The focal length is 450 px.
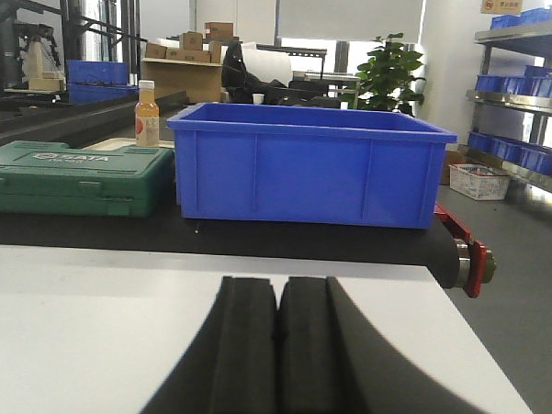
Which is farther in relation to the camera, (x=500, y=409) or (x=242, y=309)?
(x=500, y=409)

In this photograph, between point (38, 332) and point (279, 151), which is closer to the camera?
point (38, 332)

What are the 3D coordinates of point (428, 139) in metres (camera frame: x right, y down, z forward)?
(0.244, -0.108, 0.726)

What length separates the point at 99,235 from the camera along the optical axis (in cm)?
76.2

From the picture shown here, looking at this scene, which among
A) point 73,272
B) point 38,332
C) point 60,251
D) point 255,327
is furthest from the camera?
point 60,251

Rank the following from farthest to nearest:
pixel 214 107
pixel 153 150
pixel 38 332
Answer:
pixel 214 107
pixel 153 150
pixel 38 332

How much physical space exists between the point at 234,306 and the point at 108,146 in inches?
51.87

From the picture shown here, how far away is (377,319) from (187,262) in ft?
0.991

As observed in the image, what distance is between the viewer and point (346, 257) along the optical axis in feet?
2.455

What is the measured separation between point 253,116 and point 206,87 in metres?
1.804

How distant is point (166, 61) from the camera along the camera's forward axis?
100.14 inches

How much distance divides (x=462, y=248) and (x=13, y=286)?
67.8 centimetres

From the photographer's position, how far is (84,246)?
29.65 inches

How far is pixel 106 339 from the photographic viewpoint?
0.521 m

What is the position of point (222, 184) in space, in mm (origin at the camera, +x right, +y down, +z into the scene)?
(-90, -39, 765)

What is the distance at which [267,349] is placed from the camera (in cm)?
8.9

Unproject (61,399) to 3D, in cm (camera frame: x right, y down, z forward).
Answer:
(-19.6, 17.7, 43.0)

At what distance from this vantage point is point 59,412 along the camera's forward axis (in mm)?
415

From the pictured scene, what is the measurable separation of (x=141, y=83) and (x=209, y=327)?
120.2 centimetres

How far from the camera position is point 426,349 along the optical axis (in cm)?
52.7

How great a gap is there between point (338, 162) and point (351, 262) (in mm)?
166

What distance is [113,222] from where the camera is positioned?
2.548 feet

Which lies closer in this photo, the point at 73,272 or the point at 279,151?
the point at 73,272
